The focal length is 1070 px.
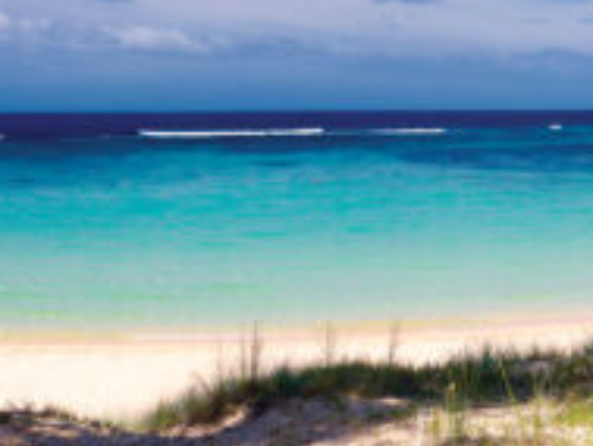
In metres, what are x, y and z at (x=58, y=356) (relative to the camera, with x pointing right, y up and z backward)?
(-3.03, -1.70, -13.27)

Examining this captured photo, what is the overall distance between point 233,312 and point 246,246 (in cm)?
817

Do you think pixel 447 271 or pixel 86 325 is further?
pixel 447 271

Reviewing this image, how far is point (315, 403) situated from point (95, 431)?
1.36 meters

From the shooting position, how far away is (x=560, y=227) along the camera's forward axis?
3010 cm

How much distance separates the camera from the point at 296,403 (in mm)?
6468

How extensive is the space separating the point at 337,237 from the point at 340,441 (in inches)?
882

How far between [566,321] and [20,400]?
9.49 metres

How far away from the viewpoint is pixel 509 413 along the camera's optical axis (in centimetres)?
569

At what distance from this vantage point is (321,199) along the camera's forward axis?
1512 inches

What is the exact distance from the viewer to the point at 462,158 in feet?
222

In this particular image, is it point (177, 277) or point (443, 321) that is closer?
point (443, 321)

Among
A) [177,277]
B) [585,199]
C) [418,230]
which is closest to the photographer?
[177,277]

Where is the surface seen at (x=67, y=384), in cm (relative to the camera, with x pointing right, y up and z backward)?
(-246, -174, -1125)

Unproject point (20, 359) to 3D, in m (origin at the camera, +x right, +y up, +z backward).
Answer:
(-3.41, -1.70, -12.85)

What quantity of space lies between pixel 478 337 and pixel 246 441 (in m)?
9.81

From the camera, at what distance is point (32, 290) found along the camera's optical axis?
1899 centimetres

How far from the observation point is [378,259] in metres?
23.8

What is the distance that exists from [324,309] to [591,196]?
24366 millimetres

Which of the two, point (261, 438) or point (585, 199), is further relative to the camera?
point (585, 199)

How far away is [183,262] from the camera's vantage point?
75.2ft

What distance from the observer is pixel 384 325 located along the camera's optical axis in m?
16.5

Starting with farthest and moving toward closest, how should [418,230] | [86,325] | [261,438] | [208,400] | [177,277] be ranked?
1. [418,230]
2. [177,277]
3. [86,325]
4. [208,400]
5. [261,438]
